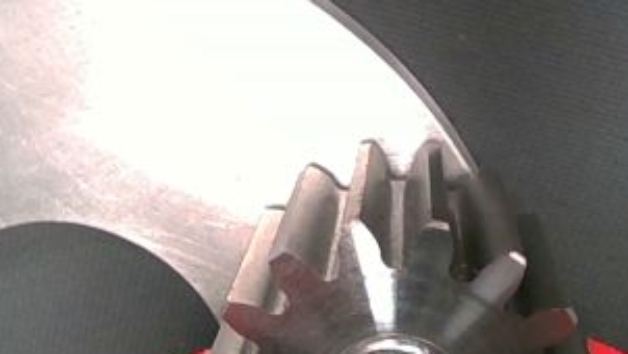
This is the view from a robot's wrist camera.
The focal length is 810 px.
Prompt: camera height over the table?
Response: 10.9 cm

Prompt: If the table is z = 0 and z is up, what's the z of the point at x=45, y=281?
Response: 0.0 cm

